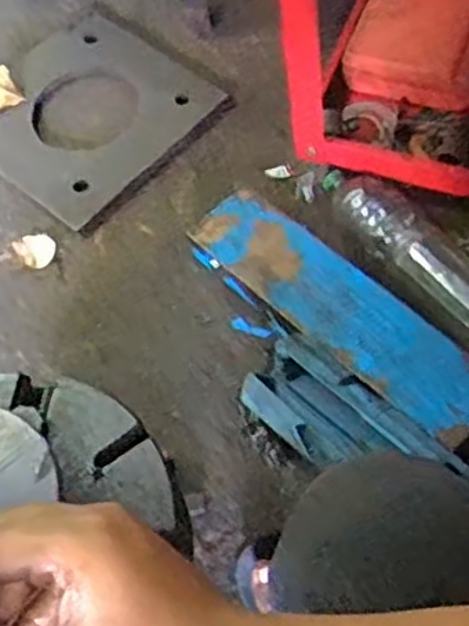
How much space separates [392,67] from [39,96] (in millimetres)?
507

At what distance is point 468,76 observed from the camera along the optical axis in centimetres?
101.5

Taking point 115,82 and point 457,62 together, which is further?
point 115,82

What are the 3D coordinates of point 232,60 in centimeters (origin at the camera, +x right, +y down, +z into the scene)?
(-0.2, -37.1, 125.3)

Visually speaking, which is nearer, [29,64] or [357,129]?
[357,129]

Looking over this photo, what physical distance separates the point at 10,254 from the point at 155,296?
198mm

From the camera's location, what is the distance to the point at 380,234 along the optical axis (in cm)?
100.5

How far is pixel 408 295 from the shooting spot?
3.275 ft

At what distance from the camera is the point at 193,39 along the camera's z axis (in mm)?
1299

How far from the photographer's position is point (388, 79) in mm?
1124

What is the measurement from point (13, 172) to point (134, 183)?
0.18 meters

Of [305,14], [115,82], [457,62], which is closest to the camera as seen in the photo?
[305,14]

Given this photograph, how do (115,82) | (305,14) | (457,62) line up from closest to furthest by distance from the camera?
(305,14), (457,62), (115,82)

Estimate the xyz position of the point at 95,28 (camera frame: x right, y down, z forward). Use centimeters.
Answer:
(-20.7, -42.6, 128.8)

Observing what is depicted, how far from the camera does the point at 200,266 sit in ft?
3.47

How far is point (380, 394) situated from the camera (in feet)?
3.01

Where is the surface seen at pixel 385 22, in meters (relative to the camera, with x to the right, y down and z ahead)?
(0.196, -0.374, 1.096)

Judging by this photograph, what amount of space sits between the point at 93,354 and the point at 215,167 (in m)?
0.31

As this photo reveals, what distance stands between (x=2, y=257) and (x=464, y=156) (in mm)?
593

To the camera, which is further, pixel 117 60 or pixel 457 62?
pixel 117 60

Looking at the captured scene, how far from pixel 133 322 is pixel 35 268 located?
15.2 centimetres

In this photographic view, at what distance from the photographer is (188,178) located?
3.751 feet

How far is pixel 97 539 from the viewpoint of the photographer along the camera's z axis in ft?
1.02
